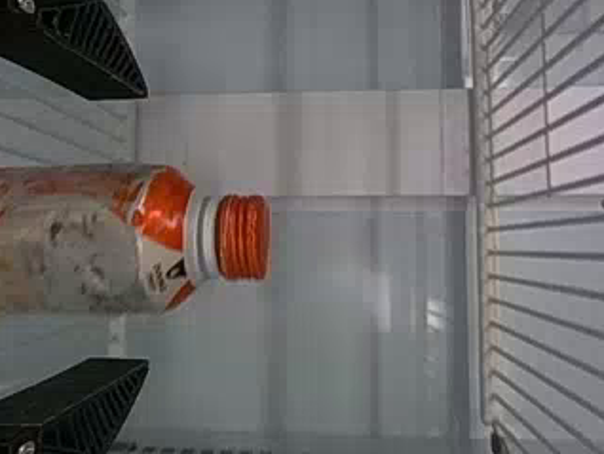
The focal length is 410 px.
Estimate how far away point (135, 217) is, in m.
0.153
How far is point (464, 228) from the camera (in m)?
0.320
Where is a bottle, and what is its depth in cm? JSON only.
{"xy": [99, 240], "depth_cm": 15.3}
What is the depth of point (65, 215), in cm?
15.5
